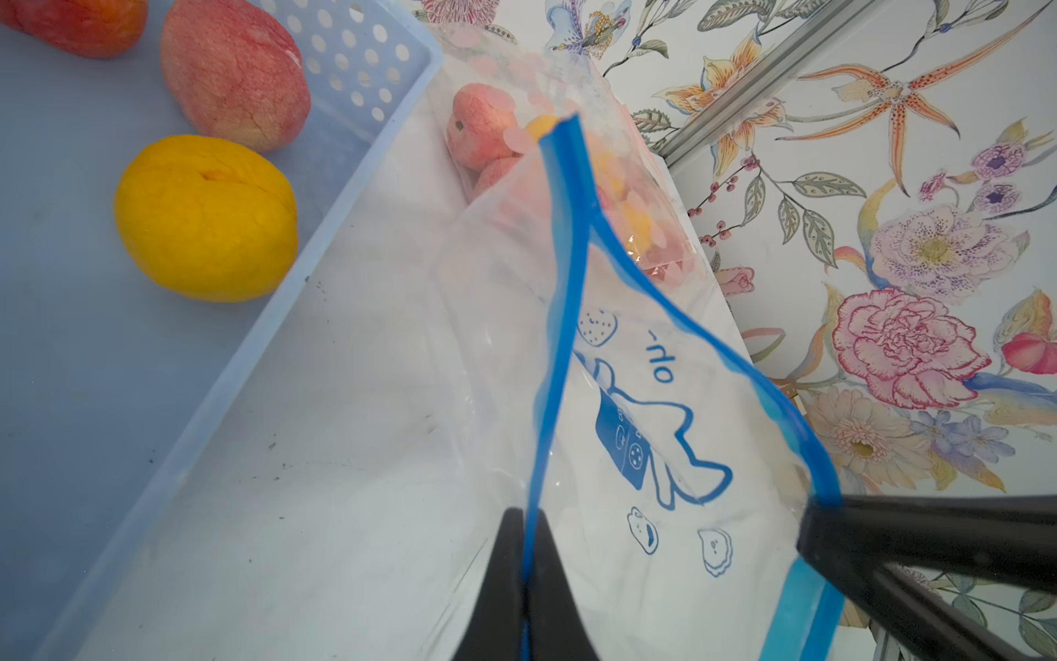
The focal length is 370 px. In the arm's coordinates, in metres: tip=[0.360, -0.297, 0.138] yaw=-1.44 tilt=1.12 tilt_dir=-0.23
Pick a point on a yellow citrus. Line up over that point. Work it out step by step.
Yellow citrus: at (203, 200)
Going straight down, the gripper lands at: (372, 543)
Offset right in the image ≈ -0.103 m
Offset up in the image ≈ 0.105 m
Image right, in the arm's axes = (cos(yaw), sin(yaw)) = (cos(-1.44), sin(-1.44)) = (0.130, -0.991)
Image up, in the arm's axes = (-sin(yaw), cos(yaw)) = (0.991, 0.130)
Move = offset right × image right + offset up × image up = -0.103 × (0.130, -0.991) + 0.105 × (0.991, 0.130) = (0.091, 0.116) m
Goal = tip + move = (0.360, -0.297) + (0.091, 0.116) = (0.451, -0.181) m
Length of the move = √(0.091² + 0.116²) = 0.147 m
Lined up to begin with (within 0.02 m)? 0.147 ≥ 0.02, so no
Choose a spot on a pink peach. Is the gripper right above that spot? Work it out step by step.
Pink peach: at (482, 106)
Going straight down, the gripper lands at: (372, 543)
Offset right in the image ≈ 0.010 m
Offset up in the image ≈ 0.275 m
Image right, in the arm's axes = (cos(yaw), sin(yaw)) = (cos(-1.44), sin(-1.44)) = (0.130, -0.991)
Image up, in the arm's axes = (-sin(yaw), cos(yaw)) = (0.991, 0.130)
Move = offset right × image right + offset up × image up = 0.010 × (0.130, -0.991) + 0.275 × (0.991, 0.130) = (0.274, 0.026) m
Goal = tip + move = (0.360, -0.297) + (0.274, 0.026) = (0.634, -0.271) m
Length of the move = √(0.274² + 0.026²) = 0.275 m
Lined up (within 0.02 m)? 0.275 ≥ 0.02, so no
